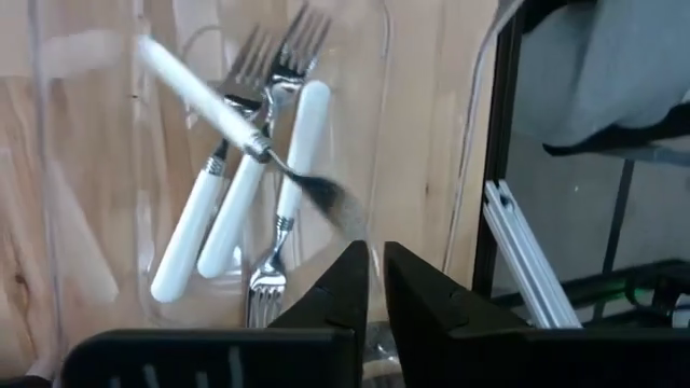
### Depth to the surface at (97, 317), please. I need it in cm.
20.6 cm

### Work out how far the surface at (401, 313) is from the surface at (423, 268). I need it in cm.
1.2 cm

### what depth is the surface at (74, 249) at
I need it in cm.
19.4 cm

